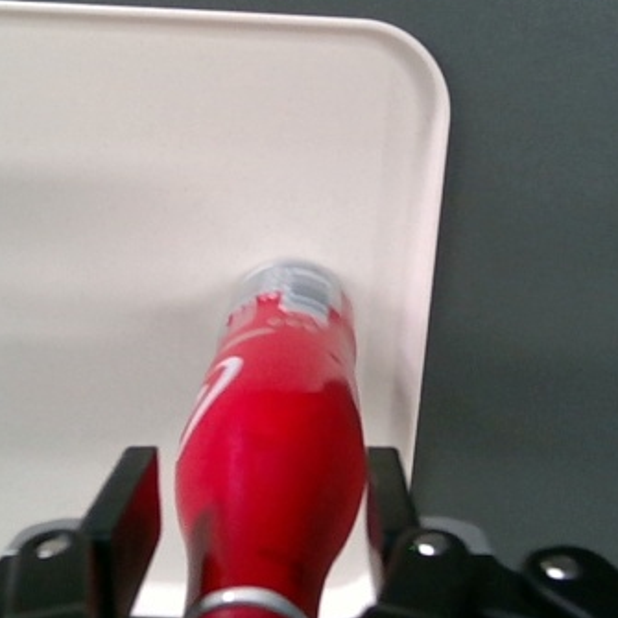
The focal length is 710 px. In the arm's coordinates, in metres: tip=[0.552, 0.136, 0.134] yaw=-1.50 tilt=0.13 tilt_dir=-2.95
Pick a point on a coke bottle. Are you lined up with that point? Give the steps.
Coke bottle: pixel (272, 421)
Spot straight below the gripper: (251, 482)
Offset right in the image ≈ 0.005 m
Offset up in the image ≈ 0.009 m
Image right, in the arm's axes = (cos(yaw), sin(yaw)) = (cos(-1.50), sin(-1.50)) = (0.071, -0.997)
Image up, in the arm's axes = (-sin(yaw), cos(yaw)) = (0.997, 0.071)
Move = offset right × image right + offset up × image up = 0.005 × (0.071, -0.997) + 0.009 × (0.997, 0.071) = (0.009, -0.004) m
New position = tip + move = (0.552, 0.136) + (0.009, -0.004) = (0.561, 0.132) m
Length of the move = √(0.009² + (-0.004)²) = 0.010 m
Lined up (within 0.02 m)? 0.010 < 0.02, so yes
